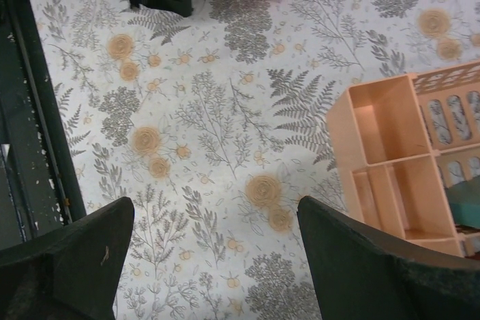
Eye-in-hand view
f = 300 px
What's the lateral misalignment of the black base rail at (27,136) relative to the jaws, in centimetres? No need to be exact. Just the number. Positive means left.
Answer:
+27
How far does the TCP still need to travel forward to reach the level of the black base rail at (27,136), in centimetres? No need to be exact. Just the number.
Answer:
22
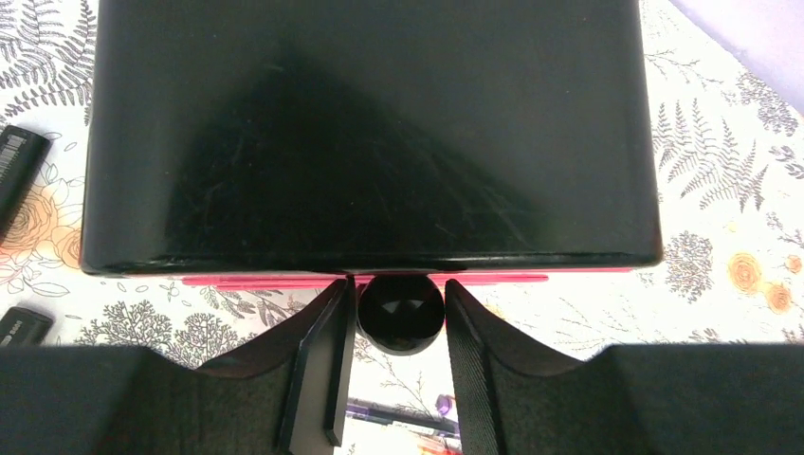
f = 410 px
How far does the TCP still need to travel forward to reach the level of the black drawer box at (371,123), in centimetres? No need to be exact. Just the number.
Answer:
2
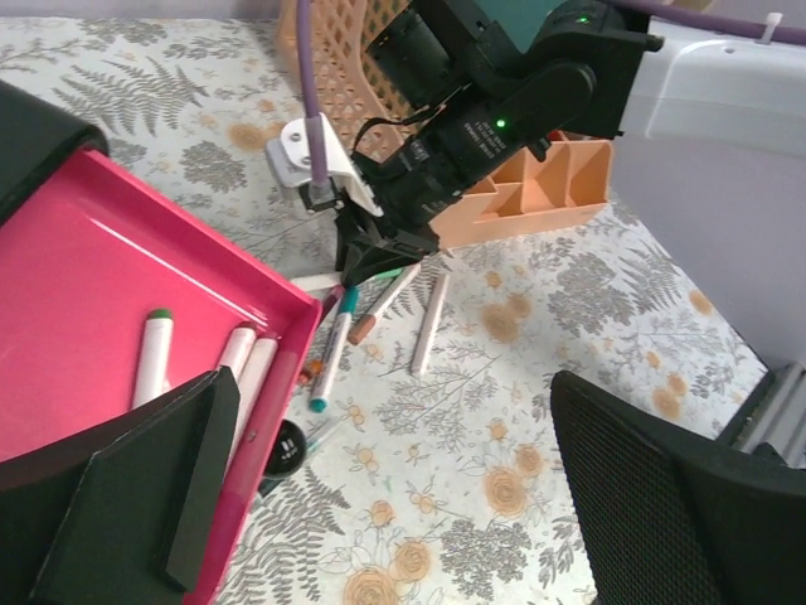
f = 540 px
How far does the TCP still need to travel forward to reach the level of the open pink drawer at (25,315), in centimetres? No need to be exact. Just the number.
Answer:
7
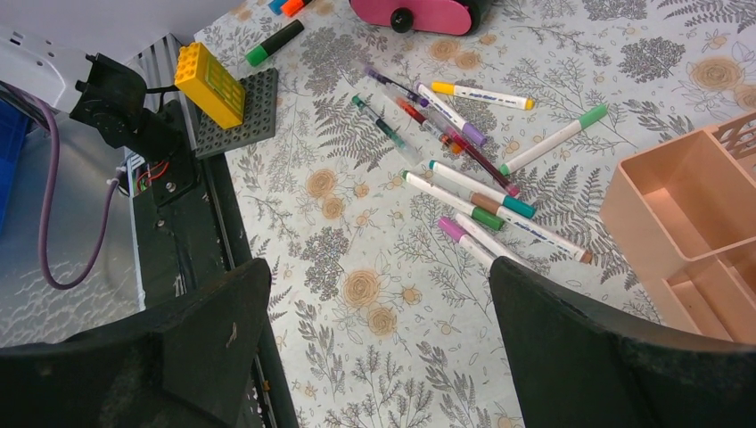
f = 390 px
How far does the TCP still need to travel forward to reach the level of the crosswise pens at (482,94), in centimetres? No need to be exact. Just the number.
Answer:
31
